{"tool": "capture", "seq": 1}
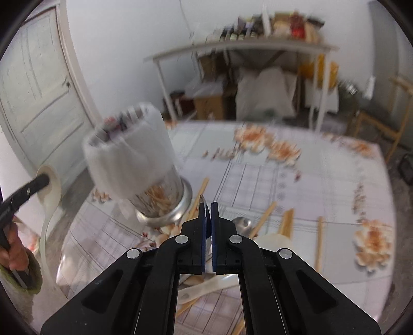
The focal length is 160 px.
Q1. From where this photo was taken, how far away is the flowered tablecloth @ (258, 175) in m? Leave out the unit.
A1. 0.289

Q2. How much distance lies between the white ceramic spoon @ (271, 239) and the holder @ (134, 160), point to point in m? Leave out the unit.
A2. 0.208

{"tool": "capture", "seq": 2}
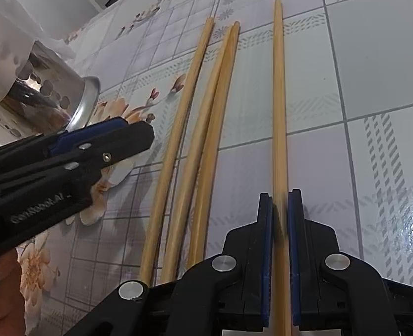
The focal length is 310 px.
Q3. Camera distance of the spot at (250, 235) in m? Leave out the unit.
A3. 0.095

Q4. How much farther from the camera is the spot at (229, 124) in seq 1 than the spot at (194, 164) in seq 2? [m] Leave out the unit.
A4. 0.251

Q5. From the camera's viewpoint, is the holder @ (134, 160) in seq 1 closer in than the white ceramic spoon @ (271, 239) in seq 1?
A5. yep

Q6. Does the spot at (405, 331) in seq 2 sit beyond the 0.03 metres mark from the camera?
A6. yep

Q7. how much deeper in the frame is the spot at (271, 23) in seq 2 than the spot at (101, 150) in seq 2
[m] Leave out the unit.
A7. 0.033

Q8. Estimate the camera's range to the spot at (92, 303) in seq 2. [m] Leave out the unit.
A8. 0.174

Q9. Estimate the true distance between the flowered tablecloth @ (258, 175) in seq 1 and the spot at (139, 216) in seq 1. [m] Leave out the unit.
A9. 0.239

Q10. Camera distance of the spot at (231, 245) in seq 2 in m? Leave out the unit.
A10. 0.093

